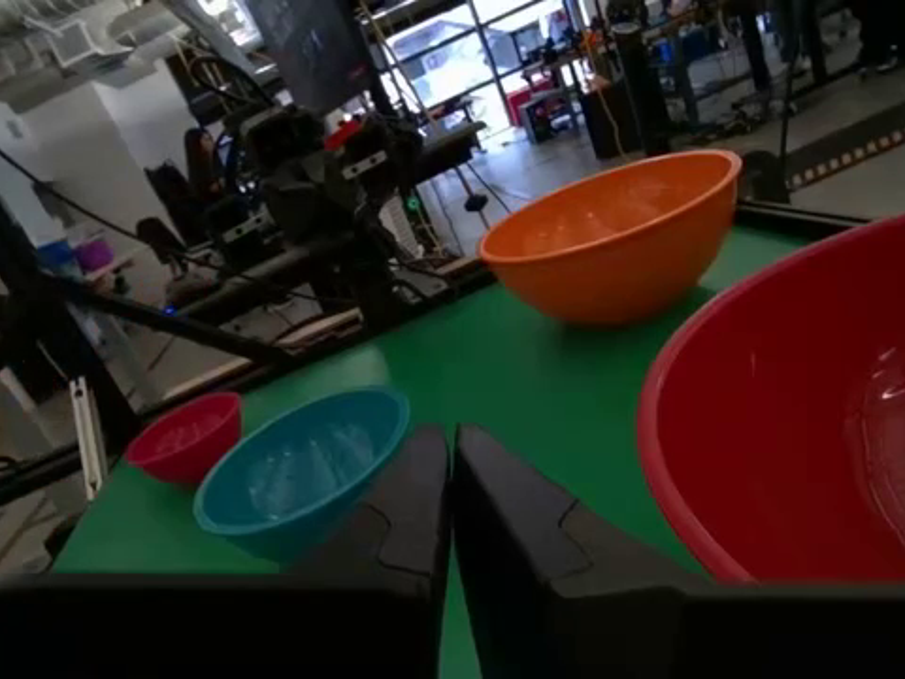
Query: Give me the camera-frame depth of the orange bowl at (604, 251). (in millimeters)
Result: I'd say 432 mm.
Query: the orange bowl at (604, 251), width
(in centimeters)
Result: The orange bowl at (604, 251): about 17.4 cm.
